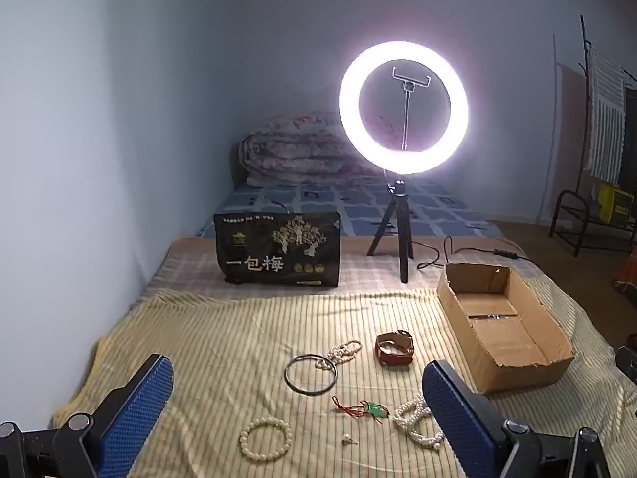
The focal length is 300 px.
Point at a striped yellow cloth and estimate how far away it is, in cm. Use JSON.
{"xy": [206, 337], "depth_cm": 45.8}
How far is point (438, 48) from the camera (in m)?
1.299
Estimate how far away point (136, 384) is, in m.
0.082
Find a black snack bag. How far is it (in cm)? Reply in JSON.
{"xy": [278, 250], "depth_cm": 56.5}
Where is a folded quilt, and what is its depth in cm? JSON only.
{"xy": [294, 151], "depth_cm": 124.1}
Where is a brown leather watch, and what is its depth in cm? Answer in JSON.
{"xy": [395, 347], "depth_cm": 43.1}
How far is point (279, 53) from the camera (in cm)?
138.1
